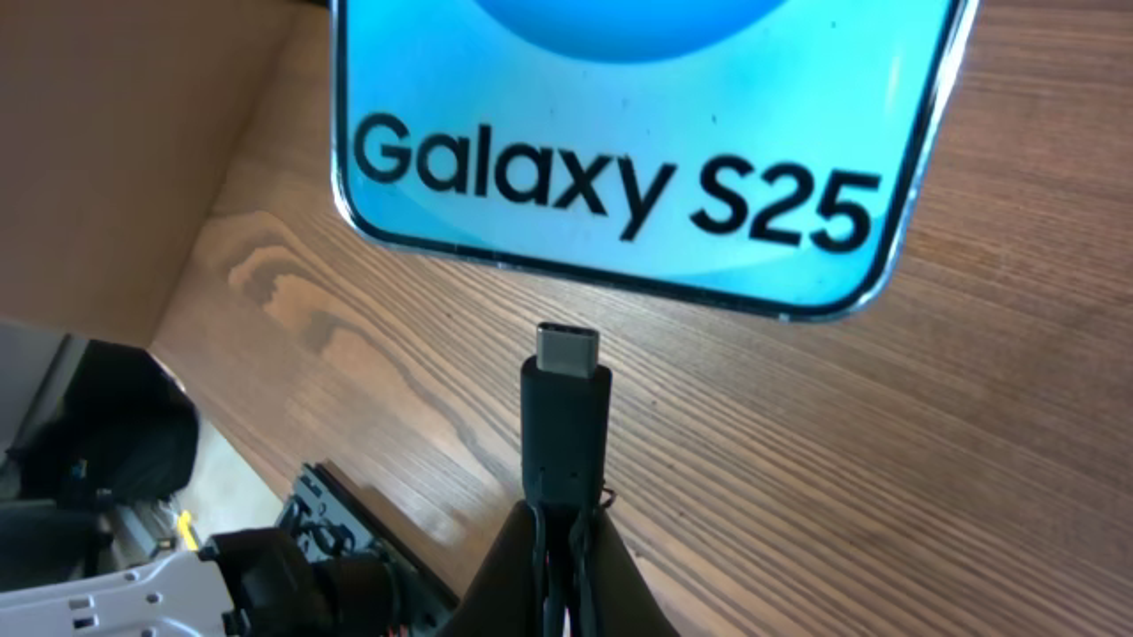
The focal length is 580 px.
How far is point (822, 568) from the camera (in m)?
0.319
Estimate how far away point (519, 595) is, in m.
0.063
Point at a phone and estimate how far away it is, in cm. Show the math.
Location: (659, 147)
Opposite edges: (333, 160), (926, 160)
Span in pixels = 926 − 333 = 593 px
True span ≈ 6.9 cm
Depth = focal length × true span ÷ span in pixels = 580 × 6.9 ÷ 593 = 6.7 cm
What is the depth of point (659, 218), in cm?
6.6
